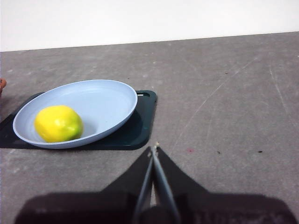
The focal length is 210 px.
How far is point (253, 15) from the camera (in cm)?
65.5
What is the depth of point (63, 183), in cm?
26.2
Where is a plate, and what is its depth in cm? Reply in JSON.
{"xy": [107, 103], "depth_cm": 38.9}
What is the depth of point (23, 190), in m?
0.258
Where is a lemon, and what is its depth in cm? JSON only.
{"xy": [57, 123], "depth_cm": 27.4}
